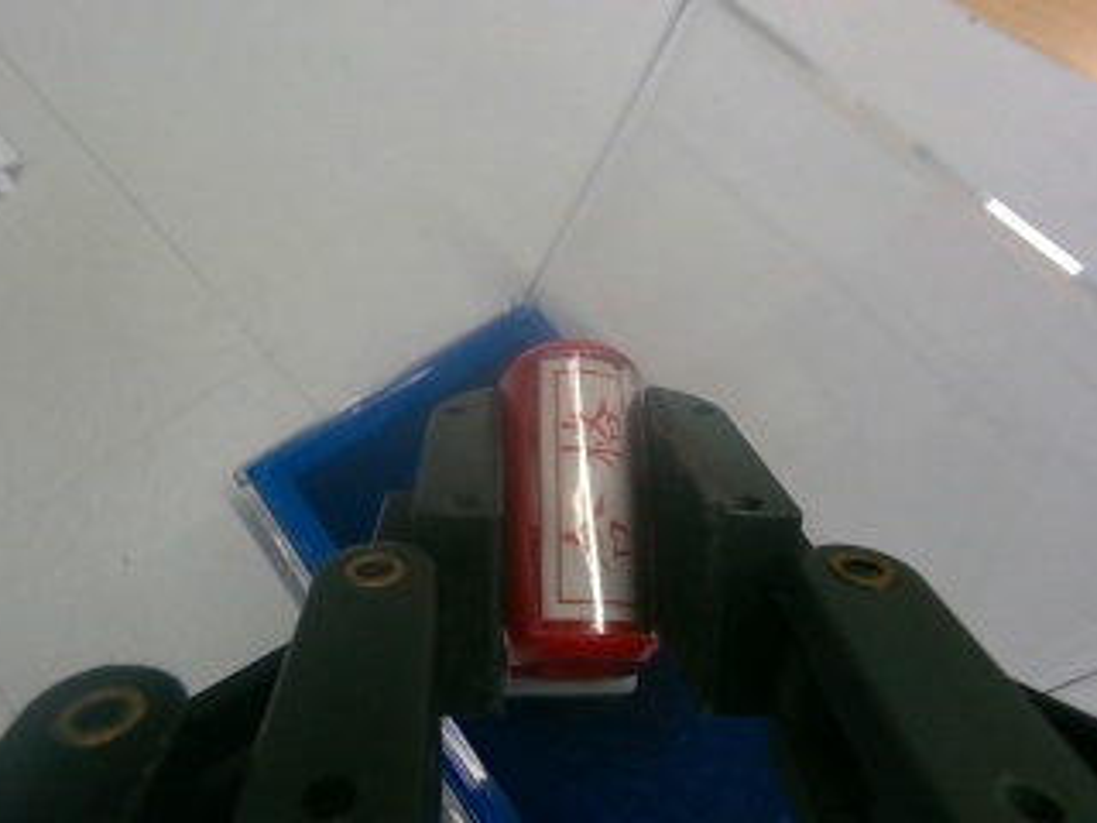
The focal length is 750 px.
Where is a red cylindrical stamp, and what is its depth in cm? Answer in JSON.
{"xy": [581, 639], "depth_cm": 8.9}
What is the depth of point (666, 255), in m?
0.228
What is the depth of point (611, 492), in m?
0.096
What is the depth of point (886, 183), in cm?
24.8
